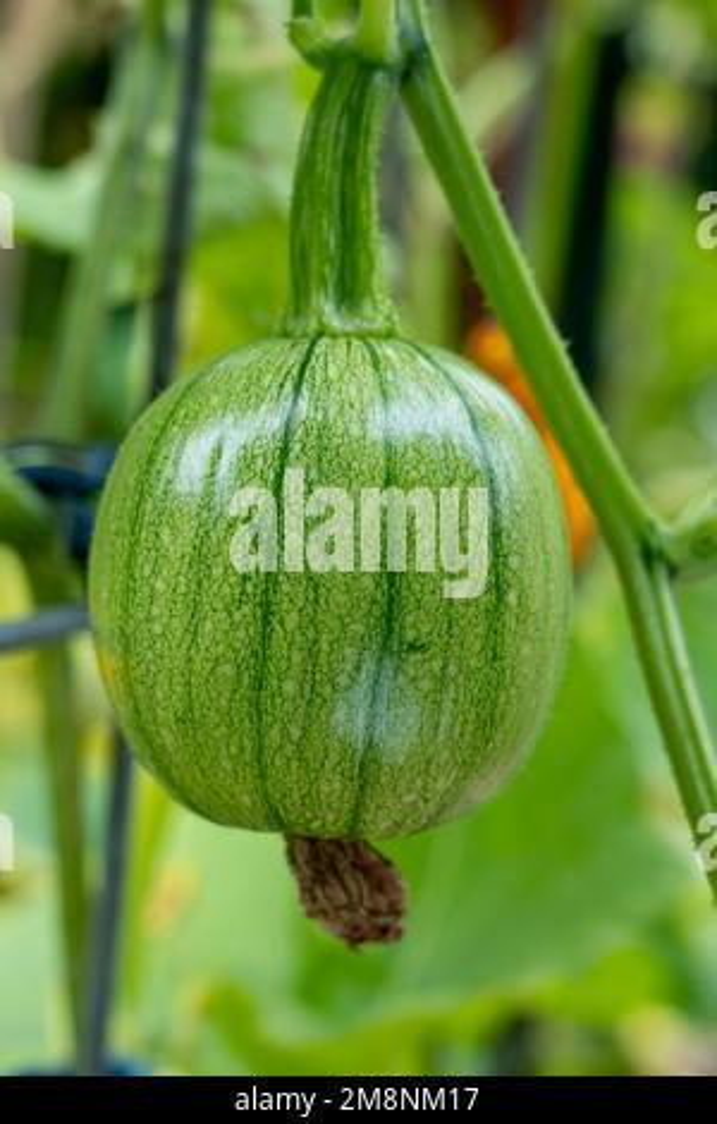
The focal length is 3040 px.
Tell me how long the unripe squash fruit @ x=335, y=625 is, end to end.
My estimate is 167 millimeters.

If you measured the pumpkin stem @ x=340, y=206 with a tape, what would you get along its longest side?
It measures roughly 55 millimeters.

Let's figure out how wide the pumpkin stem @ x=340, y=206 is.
Something like 17 millimeters.

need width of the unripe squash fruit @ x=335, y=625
Best guess: 90 millimeters.

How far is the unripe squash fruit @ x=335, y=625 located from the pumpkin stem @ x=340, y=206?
The distance is about 89 millimeters.

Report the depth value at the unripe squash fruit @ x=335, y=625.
It's about 569 millimeters away.

